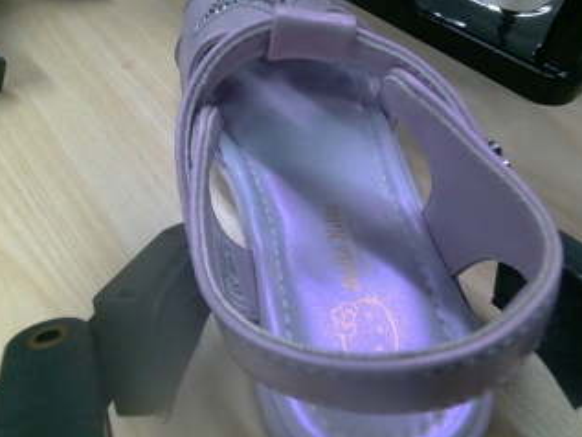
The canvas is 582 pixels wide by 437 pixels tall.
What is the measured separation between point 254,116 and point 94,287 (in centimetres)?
7.1

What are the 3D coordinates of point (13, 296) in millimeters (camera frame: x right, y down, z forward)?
(-83, 24, 126)

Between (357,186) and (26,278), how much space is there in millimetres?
106

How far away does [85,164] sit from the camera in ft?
0.51

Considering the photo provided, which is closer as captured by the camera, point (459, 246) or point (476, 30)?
point (459, 246)

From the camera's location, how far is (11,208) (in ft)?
0.48

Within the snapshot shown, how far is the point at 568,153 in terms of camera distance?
136mm

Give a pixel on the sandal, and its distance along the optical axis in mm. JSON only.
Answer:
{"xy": [344, 226], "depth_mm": 111}

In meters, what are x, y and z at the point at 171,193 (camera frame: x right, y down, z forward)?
(-0.041, -0.009, 0.143)

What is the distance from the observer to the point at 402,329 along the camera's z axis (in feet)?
0.31

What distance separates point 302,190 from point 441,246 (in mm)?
44

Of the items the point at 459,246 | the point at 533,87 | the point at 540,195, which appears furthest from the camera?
the point at 533,87

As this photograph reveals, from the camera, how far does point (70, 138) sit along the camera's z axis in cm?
16.4

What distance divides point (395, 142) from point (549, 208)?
5.5 centimetres

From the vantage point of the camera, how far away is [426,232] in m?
0.10

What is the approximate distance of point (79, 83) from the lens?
18.4 centimetres

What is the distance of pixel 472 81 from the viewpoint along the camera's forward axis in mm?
161

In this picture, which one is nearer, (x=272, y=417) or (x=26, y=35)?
(x=272, y=417)
